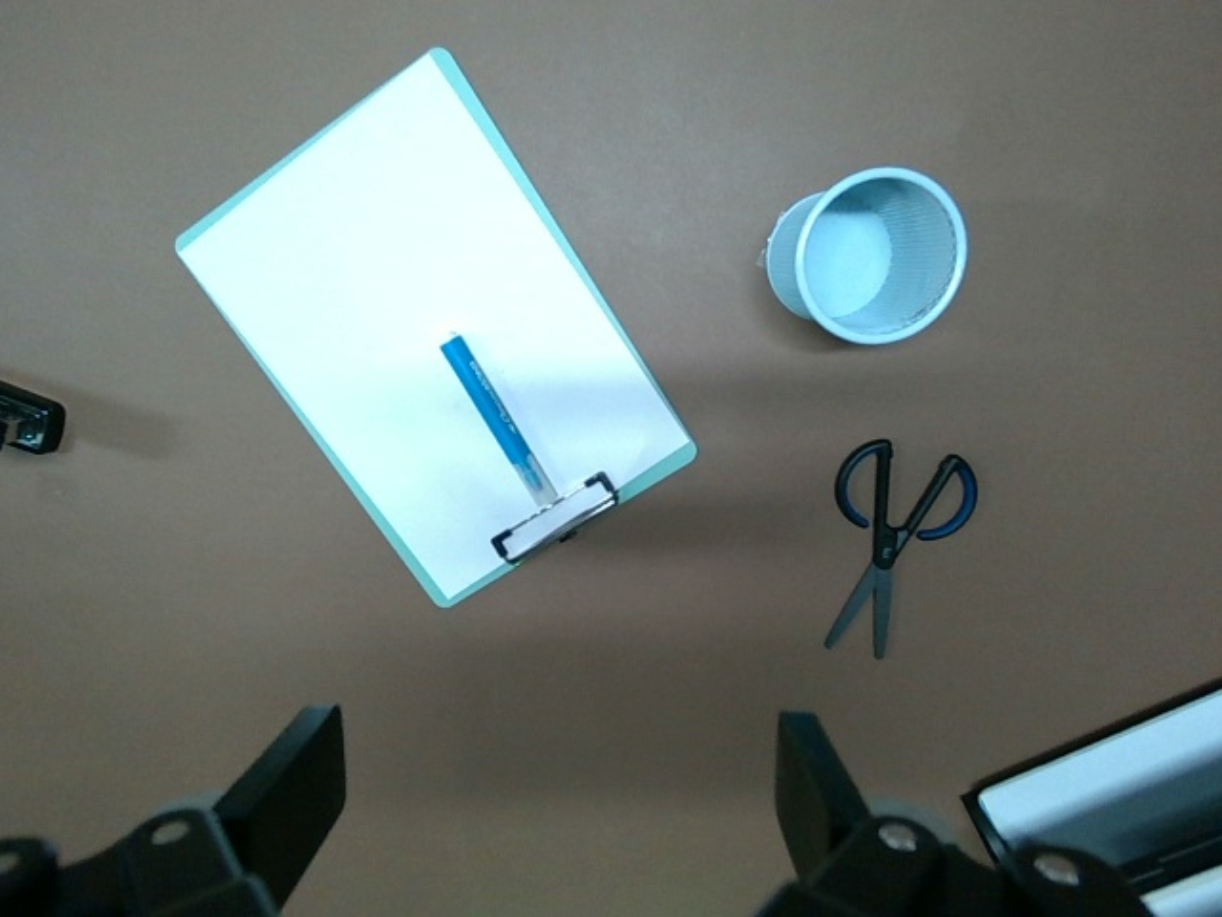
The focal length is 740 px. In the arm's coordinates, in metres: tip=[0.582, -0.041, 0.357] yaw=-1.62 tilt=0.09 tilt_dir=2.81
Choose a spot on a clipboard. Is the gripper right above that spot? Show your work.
Clipboard: pixel (401, 234)
Spot straight below the gripper: (608, 443)
Gap right in the picture ≈ -0.133 m
Gap up in the picture ≈ 0.141 m
Picture right, in the arm's axes = (cos(yaw), sin(yaw)) = (cos(-1.62), sin(-1.62)) = (-0.049, -0.999)
Picture up, in the arm's axes = (-sin(yaw), cos(yaw)) = (0.999, -0.049)
Move = gap right × picture right + gap up × picture up = -0.133 × (-0.049, -0.999) + 0.141 × (0.999, -0.049) = (0.147, 0.126) m
Goal = tip + move = (0.582, -0.041) + (0.147, 0.126) = (0.729, 0.085) m
Distance to move = √(0.147² + 0.126²) = 0.194 m
Lined up (within 0.02 m)? 0.194 ≥ 0.02, so no
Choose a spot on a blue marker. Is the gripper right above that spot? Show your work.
Blue marker: pixel (482, 392)
Spot straight below the gripper: (608, 443)
Gap right in the picture ≈ -0.083 m
Gap up in the picture ≈ 0.037 m
Picture right, in the arm's axes = (cos(yaw), sin(yaw)) = (cos(-1.62), sin(-1.62)) = (-0.049, -0.999)
Picture up, in the arm's axes = (-sin(yaw), cos(yaw)) = (0.999, -0.049)
Move = gap right × picture right + gap up × picture up = -0.083 × (-0.049, -0.999) + 0.037 × (0.999, -0.049) = (0.041, 0.081) m
Goal = tip + move = (0.582, -0.041) + (0.041, 0.081) = (0.623, 0.040) m
Distance to move = √(0.041² + 0.081²) = 0.091 m
Lined up (within 0.02 m)? 0.091 ≥ 0.02, so no
